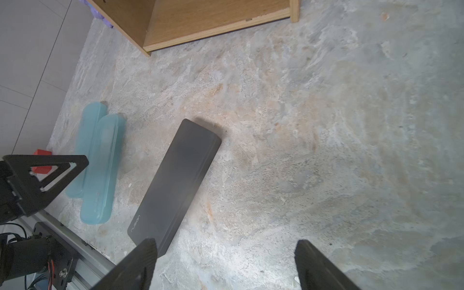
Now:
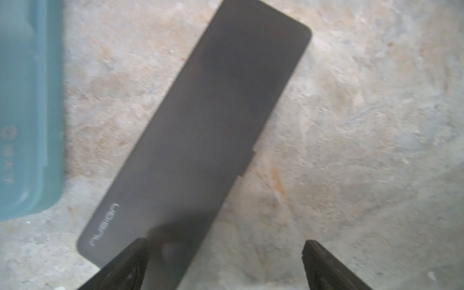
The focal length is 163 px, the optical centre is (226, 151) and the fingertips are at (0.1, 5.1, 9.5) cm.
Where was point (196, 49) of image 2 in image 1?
[170, 147]
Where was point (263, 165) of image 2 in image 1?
[203, 200]
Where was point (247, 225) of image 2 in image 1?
[194, 231]
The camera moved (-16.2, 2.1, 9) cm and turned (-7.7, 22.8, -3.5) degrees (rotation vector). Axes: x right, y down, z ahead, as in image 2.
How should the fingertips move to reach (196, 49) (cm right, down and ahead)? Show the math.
Match in image 1: (170, 147)
Lens distortion: small
Without the rotation = (170, 147) rotated by (7.7, -22.8, 3.5) degrees = (80, 114)
Disparity in x = 80 - 196 = -116 px
Pixels from centre = 80 - 226 = -146 px
Depth = (focal length × move right - pixels from centre × move ahead) / disparity = (163 × (-16.2) - (-146) × 9) / (-116) = (-2640.6 - (-1314)) / (-116) = -1326.6 / (-116) = 11.4 cm
Right of the camera ≈ -2.1 cm
Down from the camera ≈ -6.6 cm
From the fingertips = (right, down, depth) - fingertips = (-2.1, -6.6, 11.4) - (0.1, 5.1, 9.5) = (-2.2, -11.7, 1.9) cm
Would the fingertips close on that exact spot? no
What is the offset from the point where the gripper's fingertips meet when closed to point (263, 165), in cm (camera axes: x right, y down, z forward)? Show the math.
Match in image 1: (203, 200)
Lens distortion: small
Without the rotation = (203, 200) rotated by (7.7, -22.8, 3.5) degrees = (128, 178)
Disparity in x = 128 - 263 = -135 px
Pixels from centre = 128 - 226 = -98 px
Depth = (focal length × move right - pixels from centre × move ahead) / disparity = (163 × (-16.2) - (-98) × 9) / (-135) = (-2640.6 - (-882)) / (-135) = -1758.6 / (-135) = 13.0 cm
Right of the camera = (x - centre x) × depth / focal length = (263 - 226) × 13.0 / 163 = 3.0 cm
Down from the camera = (y - centre y) × depth / focal length = (165 - 151) × 13.0 / 163 = 1.1 cm
From the fingertips = (right, down, depth) - fingertips = (3.0, 1.1, 13.0) - (0.1, 5.1, 9.5) = (2.9, -4.0, 3.5) cm
Would the fingertips close on that exact spot? no
